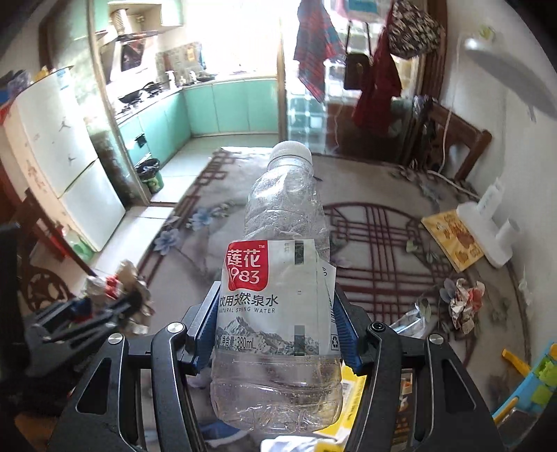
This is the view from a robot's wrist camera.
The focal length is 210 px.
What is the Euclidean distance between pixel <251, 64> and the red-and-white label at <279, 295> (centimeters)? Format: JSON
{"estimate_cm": 302.7}
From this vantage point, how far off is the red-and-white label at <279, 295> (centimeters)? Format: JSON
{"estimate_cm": 9.0}
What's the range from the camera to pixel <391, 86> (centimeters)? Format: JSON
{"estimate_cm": 62.1}
